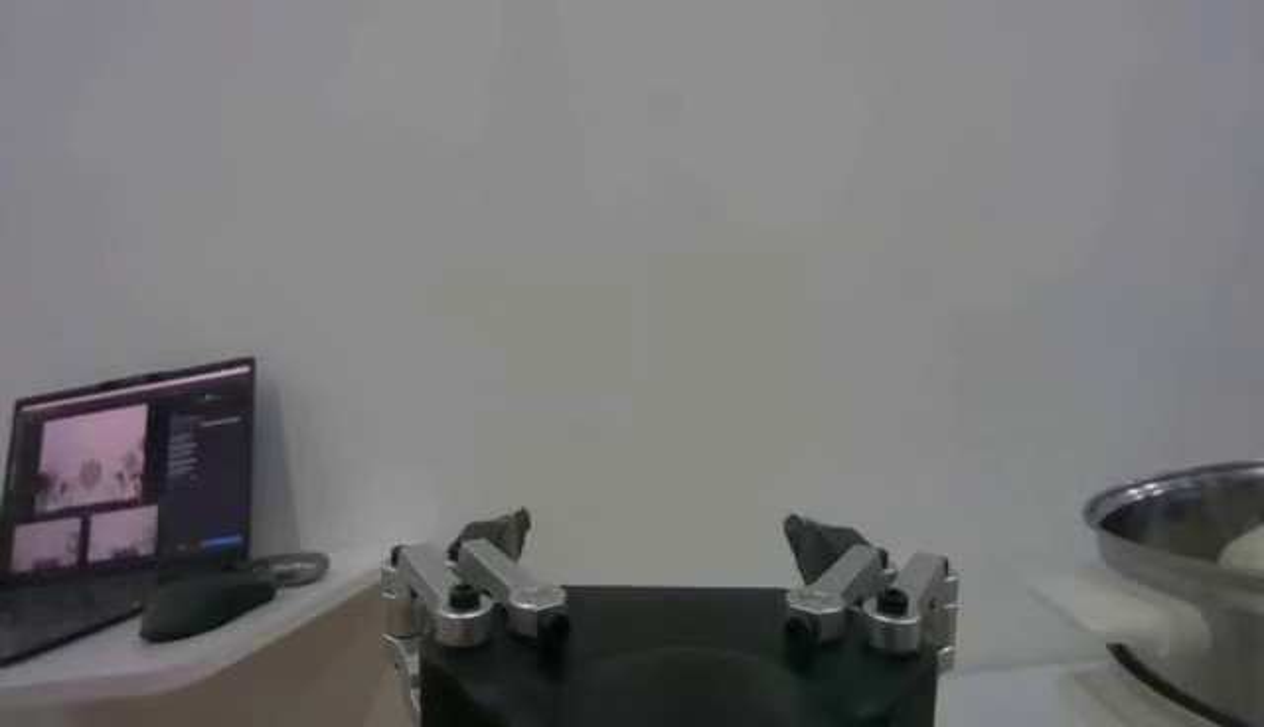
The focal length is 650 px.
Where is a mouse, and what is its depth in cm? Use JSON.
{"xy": [194, 605], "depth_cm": 50.3}
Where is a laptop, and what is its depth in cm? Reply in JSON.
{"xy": [125, 496], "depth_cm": 77.0}
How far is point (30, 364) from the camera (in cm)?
84.9
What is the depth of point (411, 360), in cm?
76.6
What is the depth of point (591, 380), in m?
0.732
